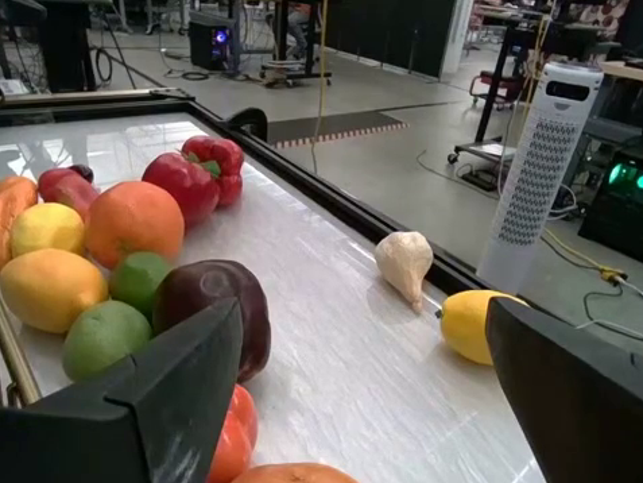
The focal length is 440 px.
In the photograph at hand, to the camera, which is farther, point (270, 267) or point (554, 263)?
point (554, 263)

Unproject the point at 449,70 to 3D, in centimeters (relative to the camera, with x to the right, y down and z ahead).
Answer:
(147.7, -196.6, 500.1)

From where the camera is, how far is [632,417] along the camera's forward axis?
0.201 feet

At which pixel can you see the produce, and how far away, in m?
(132,221), 0.320 m

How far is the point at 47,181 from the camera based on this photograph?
1.350 ft

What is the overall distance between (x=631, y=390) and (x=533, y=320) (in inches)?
1.10

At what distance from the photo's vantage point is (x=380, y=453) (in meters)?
0.244

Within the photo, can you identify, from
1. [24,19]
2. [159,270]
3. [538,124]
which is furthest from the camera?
[538,124]

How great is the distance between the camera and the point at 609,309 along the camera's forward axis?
1946mm

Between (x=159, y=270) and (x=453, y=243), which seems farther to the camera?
(x=453, y=243)

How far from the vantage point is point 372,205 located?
8.192ft

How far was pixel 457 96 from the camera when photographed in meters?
4.964

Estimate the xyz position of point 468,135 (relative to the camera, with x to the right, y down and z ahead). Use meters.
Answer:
(1.306, -0.940, 3.859)

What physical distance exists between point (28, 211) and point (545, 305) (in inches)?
79.76

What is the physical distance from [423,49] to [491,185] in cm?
266.1

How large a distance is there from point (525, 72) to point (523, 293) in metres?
2.052

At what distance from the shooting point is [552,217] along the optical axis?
272.1 cm

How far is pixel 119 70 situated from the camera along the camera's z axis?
372.0cm
